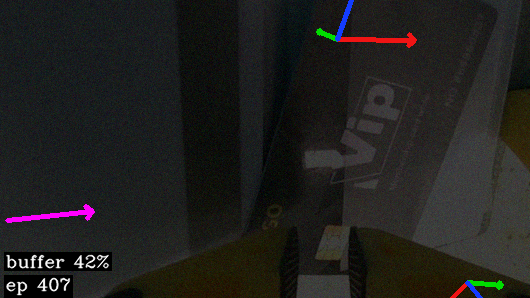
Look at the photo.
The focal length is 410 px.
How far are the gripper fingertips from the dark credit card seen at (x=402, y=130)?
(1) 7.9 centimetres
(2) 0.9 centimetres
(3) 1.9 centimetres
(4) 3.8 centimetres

4

